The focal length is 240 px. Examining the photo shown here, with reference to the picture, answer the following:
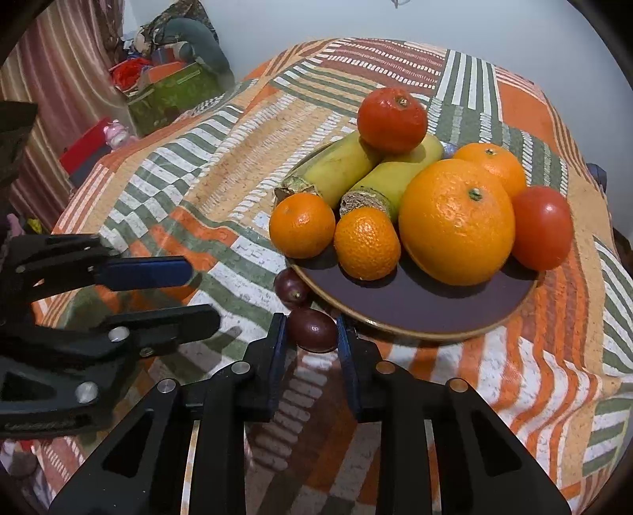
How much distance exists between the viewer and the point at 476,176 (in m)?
0.093

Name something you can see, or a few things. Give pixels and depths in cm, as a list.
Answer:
- plate (415, 317): 10.6 cm

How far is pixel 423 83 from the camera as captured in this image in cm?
26.2

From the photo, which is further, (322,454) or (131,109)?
(131,109)

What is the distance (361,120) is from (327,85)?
19.1 centimetres

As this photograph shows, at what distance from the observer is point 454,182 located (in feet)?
0.311

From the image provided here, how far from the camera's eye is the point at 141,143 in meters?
0.271

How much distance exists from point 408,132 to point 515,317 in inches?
4.92

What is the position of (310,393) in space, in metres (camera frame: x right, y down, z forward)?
(0.000, 0.061, 0.103)

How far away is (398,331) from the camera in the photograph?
0.324 feet

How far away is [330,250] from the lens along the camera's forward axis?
0.139 metres

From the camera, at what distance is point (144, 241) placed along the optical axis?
184 millimetres

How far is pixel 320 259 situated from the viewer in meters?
0.135

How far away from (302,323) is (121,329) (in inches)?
3.16

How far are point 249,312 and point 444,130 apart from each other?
0.276 metres

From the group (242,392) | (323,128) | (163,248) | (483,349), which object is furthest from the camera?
(323,128)

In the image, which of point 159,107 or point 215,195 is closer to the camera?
point 215,195

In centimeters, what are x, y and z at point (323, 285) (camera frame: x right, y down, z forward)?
(0.7, 1.1, 12.0)
